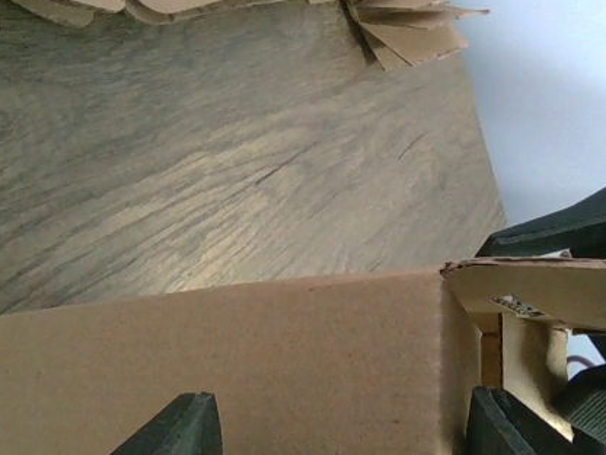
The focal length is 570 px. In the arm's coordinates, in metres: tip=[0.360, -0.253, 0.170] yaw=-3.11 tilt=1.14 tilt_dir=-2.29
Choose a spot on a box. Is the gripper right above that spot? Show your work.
Box: at (343, 378)
Spot straight below the gripper: (344, 424)
Error right in the picture ~ -0.002 m
Error up in the picture ~ 0.007 m
Picture right, in the arm's axes = (cos(yaw), sin(yaw)) = (cos(-3.11), sin(-3.11)) = (-1.000, -0.032)
Picture up, in the arm's axes = (-sin(yaw), cos(yaw)) = (0.032, -1.000)
Move = error right * picture right + error up * picture up = -0.002 * (-1.000, -0.032) + 0.007 * (0.032, -1.000) = (0.002, -0.007) m
Goal = tip + move = (0.360, -0.253) + (0.002, -0.007) = (0.362, -0.260) m
Length of the move = sqrt(0.002**2 + (-0.007)**2) = 0.007 m
Lined up (within 0.02 m)? 0.007 < 0.02, so yes
